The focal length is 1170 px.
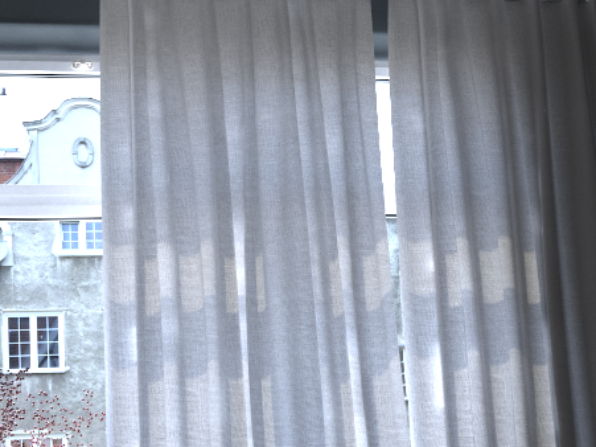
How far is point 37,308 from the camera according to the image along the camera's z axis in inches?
146

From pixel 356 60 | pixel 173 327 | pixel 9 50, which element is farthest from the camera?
pixel 9 50

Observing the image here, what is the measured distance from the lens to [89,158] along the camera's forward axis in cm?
384

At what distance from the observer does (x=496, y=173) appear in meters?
3.68

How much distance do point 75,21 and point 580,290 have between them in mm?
1786

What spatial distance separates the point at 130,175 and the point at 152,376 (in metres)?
0.60

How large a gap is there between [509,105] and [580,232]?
46 centimetres

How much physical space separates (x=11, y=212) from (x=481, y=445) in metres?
1.63

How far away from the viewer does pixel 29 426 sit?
3.61 m

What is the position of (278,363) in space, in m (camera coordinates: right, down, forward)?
(-0.06, 0.41, 3.41)

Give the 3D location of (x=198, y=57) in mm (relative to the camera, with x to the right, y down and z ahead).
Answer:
(-299, -499, 3582)

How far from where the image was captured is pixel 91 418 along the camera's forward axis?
3.36 metres

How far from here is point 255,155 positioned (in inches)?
138

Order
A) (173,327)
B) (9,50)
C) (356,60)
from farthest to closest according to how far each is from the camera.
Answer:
(9,50)
(356,60)
(173,327)

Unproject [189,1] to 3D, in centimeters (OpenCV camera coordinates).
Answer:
(-33, -67, 362)

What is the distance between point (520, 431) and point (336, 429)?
58 centimetres

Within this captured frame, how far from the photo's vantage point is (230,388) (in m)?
3.32

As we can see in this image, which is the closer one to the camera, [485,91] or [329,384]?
[329,384]

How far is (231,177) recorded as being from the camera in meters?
3.51

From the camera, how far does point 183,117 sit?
11.4ft

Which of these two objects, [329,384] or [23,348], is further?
[23,348]

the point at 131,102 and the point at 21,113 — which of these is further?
the point at 21,113

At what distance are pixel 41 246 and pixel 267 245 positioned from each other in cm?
77
